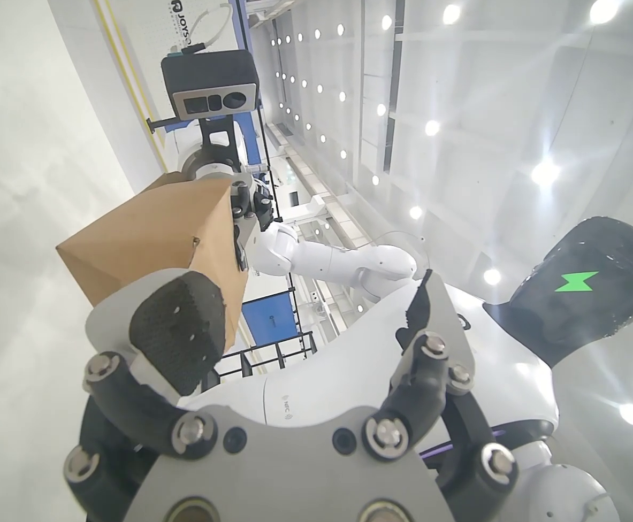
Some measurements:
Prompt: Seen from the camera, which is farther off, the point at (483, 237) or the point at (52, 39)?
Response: point at (483, 237)

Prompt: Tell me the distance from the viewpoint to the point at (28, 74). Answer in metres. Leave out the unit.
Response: 0.27

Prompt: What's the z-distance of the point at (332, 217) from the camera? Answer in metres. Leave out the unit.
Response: 6.70

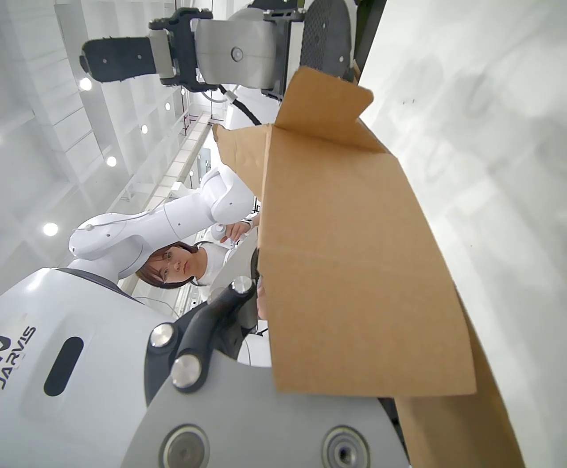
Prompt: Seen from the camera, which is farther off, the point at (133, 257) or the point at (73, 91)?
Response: point at (73, 91)

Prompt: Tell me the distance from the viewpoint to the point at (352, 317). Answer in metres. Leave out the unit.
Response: 0.06

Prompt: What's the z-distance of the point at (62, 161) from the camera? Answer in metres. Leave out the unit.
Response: 3.28

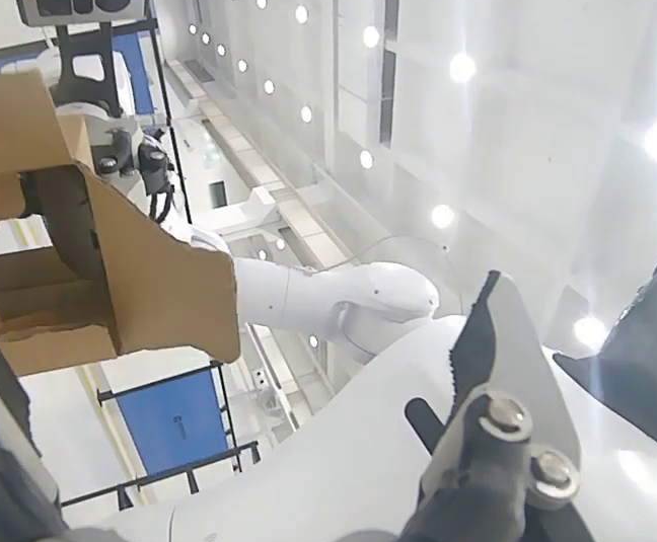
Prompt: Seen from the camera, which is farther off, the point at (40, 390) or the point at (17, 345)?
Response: point at (40, 390)

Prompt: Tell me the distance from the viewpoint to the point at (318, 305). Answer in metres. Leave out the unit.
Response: 0.65

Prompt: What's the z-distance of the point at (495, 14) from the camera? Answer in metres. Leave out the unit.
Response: 4.26

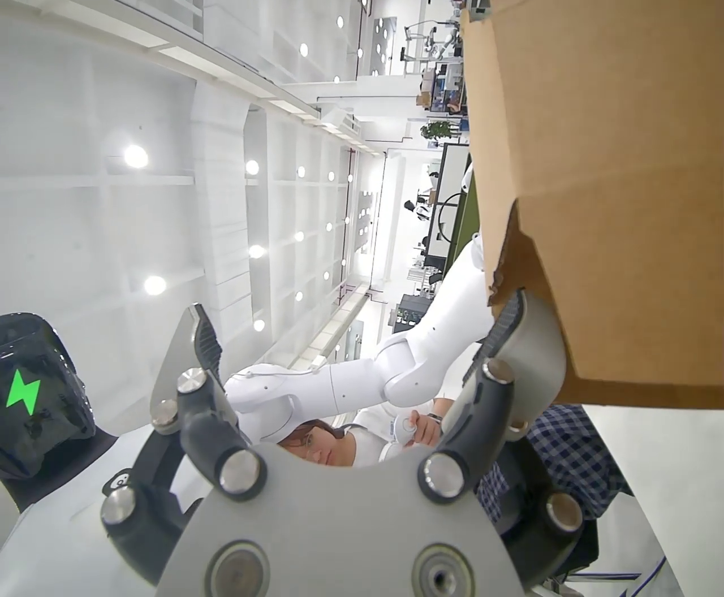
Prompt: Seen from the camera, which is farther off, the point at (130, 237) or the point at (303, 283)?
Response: point at (303, 283)

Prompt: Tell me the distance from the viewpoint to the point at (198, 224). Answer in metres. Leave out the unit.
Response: 4.09

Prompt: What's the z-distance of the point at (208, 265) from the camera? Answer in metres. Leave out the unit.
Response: 4.25

